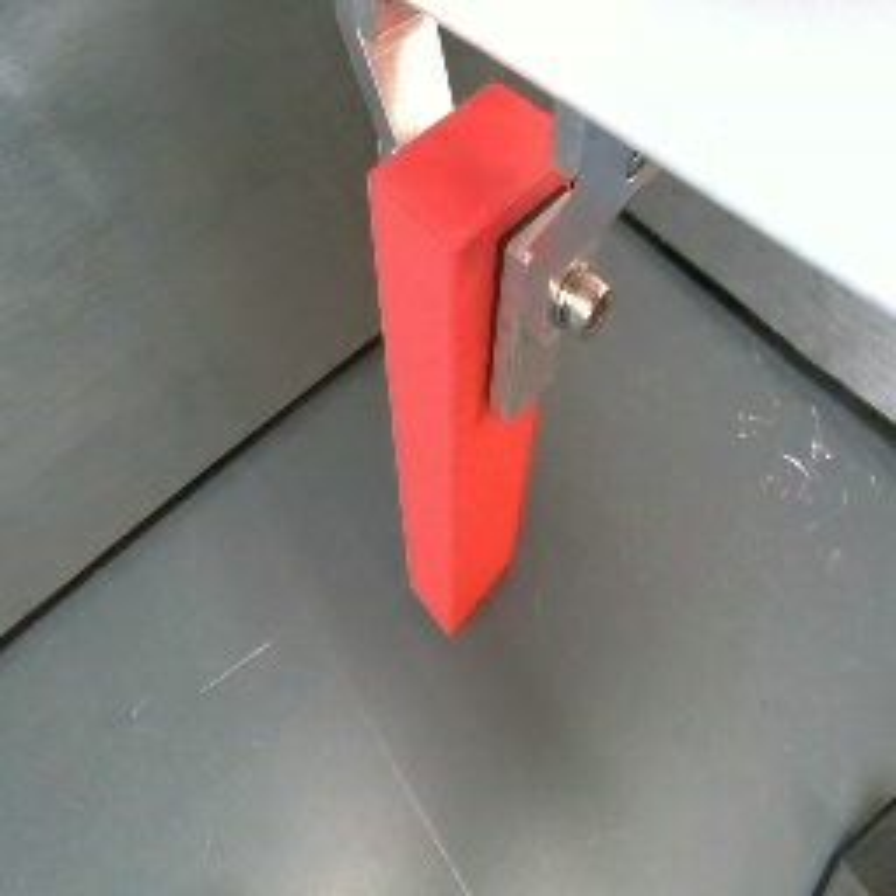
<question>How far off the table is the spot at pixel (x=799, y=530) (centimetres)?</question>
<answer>0.0 cm.</answer>
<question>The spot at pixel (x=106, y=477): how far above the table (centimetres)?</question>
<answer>2.4 cm.</answer>
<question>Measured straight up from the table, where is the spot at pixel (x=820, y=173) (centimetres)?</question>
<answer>18.3 cm.</answer>
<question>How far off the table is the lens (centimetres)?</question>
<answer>21.9 cm.</answer>
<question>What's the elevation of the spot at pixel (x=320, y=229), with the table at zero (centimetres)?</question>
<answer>4.5 cm.</answer>
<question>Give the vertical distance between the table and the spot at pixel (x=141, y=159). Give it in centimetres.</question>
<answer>8.4 cm.</answer>
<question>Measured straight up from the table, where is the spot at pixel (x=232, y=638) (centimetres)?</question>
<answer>0.0 cm.</answer>
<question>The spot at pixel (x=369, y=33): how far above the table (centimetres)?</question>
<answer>15.9 cm.</answer>
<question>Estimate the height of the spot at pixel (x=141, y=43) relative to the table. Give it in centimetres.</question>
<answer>10.7 cm.</answer>
